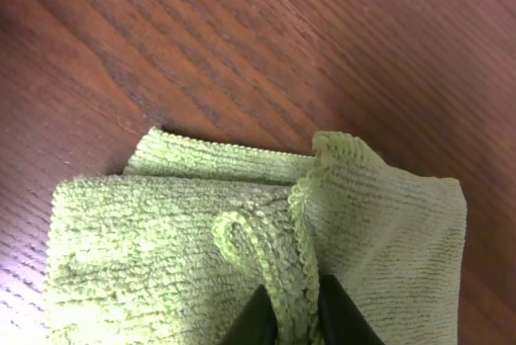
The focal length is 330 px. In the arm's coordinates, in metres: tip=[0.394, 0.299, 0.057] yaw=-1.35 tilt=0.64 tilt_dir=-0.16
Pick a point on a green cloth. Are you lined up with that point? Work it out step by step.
Green cloth: pixel (132, 313)
Spot straight below the gripper: (294, 301)
Gap right in the image ≈ -0.048 m
Gap up in the image ≈ -0.007 m
Image right, in the arm's axes = (cos(yaw), sin(yaw)) = (cos(-1.35), sin(-1.35)) = (0.219, -0.976)
Image up, in the arm's axes = (-sin(yaw), cos(yaw)) = (0.976, 0.219)
Move = gap right * image right + gap up * image up = -0.048 * (0.219, -0.976) + (-0.007) * (0.976, 0.219) = (-0.017, 0.045) m
New position = tip + move = (0.394, 0.299) + (-0.017, 0.045) = (0.377, 0.344) m
Length of the move = sqrt((-0.017)^2 + 0.045^2) = 0.048 m
Lined up (within 0.02 m)? 0.048 >= 0.02, so no
